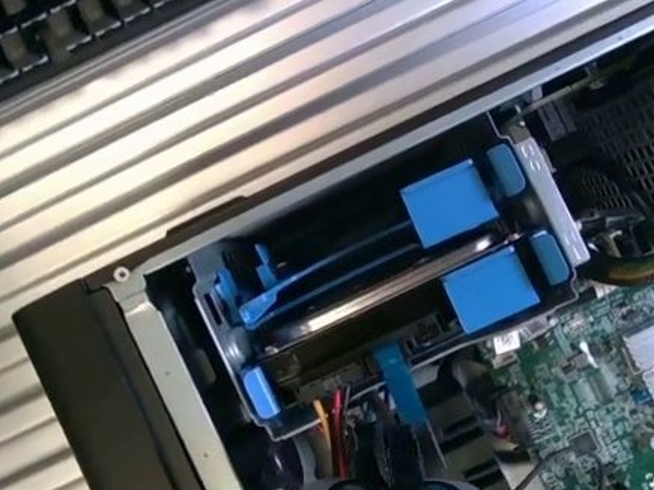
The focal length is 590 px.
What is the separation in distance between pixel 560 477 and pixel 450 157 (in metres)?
0.218

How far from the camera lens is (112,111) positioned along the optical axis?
36.3cm

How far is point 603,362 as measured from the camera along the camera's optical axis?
326 millimetres

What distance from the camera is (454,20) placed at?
1.150 feet

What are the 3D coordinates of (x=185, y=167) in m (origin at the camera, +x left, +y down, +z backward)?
(0.086, -0.048, -0.362)

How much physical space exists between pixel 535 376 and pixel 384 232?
16.4 centimetres

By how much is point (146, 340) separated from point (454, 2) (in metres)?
0.276

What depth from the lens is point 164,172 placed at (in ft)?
1.190

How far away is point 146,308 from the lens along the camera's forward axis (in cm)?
18.7

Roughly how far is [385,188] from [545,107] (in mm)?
68

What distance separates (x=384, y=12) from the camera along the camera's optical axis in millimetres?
353

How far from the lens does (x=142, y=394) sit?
0.613 ft

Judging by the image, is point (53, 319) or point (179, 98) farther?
point (179, 98)

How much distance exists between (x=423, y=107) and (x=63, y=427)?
258mm

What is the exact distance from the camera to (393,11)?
35.3cm

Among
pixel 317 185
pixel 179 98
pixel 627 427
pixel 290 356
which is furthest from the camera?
pixel 179 98

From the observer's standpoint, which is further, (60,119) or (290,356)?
(60,119)

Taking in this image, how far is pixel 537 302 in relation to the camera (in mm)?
194

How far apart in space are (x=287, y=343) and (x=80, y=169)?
0.227m

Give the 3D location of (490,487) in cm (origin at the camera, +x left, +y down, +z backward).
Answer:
(-7.1, 10.4, -25.6)

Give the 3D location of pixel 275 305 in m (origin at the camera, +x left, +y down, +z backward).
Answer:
(0.020, 0.023, -0.229)

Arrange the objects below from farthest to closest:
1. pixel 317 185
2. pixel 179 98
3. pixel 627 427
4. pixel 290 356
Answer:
pixel 179 98, pixel 627 427, pixel 290 356, pixel 317 185
